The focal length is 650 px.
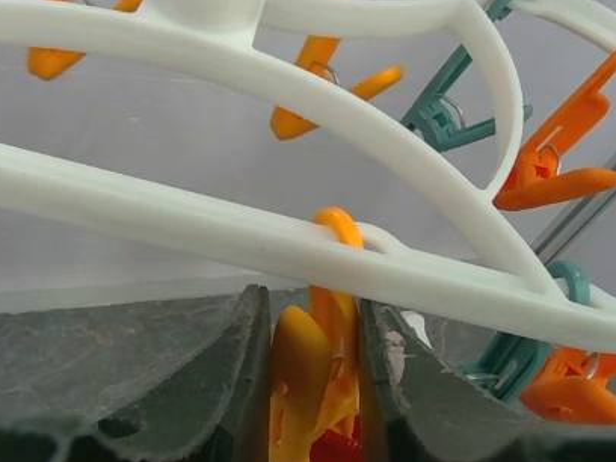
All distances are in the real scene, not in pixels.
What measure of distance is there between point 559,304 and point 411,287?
30 mm

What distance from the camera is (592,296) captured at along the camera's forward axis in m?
0.13

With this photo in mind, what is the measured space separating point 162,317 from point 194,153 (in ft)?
0.56

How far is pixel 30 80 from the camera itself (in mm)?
446

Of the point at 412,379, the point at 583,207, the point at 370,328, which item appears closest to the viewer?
the point at 412,379

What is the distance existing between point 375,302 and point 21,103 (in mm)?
407

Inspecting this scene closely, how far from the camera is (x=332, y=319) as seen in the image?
0.401 ft

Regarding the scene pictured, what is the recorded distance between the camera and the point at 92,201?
0.364ft

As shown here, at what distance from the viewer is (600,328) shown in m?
0.12

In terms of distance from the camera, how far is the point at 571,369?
17.5 centimetres

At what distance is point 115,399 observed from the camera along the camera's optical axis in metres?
0.56

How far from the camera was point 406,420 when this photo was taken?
75 millimetres

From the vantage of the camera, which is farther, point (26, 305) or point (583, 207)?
point (583, 207)

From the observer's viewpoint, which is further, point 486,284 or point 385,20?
point 385,20

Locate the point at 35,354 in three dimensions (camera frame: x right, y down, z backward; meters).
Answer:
(-0.230, 0.104, -0.558)

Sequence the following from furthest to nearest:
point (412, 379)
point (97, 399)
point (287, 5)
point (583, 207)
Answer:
1. point (583, 207)
2. point (97, 399)
3. point (287, 5)
4. point (412, 379)

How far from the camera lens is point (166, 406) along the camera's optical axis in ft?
0.27

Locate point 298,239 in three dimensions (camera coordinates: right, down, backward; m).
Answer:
(-0.002, 0.001, -0.117)

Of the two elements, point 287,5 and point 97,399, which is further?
point 97,399

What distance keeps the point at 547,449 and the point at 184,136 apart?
518mm

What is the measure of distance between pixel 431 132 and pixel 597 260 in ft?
2.28

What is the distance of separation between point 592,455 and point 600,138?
785 millimetres

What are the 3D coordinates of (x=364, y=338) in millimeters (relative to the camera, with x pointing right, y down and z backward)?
(9, 18, -108)
